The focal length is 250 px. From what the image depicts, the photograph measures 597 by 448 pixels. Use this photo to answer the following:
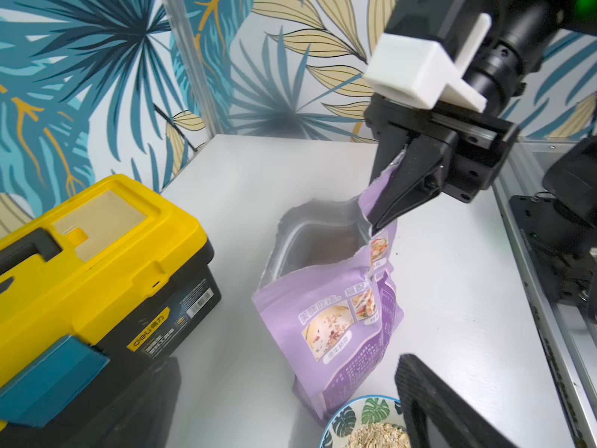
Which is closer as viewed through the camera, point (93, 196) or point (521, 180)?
point (93, 196)

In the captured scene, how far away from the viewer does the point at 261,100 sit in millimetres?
710

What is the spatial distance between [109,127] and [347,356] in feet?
1.94

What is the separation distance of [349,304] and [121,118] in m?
0.59

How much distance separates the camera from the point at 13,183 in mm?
360

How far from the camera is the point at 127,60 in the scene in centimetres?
51.3

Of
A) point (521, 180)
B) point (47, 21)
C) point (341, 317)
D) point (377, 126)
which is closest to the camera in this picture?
point (341, 317)

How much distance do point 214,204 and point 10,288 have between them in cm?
35.9

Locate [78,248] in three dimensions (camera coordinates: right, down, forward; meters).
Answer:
(-0.222, 0.023, 0.242)

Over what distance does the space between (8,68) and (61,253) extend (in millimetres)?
321

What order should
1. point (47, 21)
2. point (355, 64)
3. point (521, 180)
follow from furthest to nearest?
1. point (355, 64)
2. point (521, 180)
3. point (47, 21)

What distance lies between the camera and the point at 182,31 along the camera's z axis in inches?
24.45

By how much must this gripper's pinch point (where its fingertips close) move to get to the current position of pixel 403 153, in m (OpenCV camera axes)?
(0.081, -0.099, 0.092)

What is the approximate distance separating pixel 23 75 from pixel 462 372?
0.72 m

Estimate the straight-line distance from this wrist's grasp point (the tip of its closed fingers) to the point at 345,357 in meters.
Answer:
0.12

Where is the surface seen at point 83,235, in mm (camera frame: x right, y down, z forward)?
(-227, 12, 254)

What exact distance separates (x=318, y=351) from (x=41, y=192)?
509 millimetres

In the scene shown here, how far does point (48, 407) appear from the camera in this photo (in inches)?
8.21

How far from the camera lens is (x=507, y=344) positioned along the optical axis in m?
0.33

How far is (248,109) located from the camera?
2.427 ft

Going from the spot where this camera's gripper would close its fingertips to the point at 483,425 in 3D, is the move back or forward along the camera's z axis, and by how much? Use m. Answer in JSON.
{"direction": "back", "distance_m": 0.030}

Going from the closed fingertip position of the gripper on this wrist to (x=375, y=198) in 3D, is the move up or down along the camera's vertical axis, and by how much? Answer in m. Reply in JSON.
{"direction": "up", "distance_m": 0.068}

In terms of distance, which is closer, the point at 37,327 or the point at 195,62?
the point at 37,327

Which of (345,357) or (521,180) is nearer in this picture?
(345,357)

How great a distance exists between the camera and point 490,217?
18.26 inches

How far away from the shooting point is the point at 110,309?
22.5cm

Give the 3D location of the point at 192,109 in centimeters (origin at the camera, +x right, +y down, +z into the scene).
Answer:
(-31.1, -31.4, 71.9)
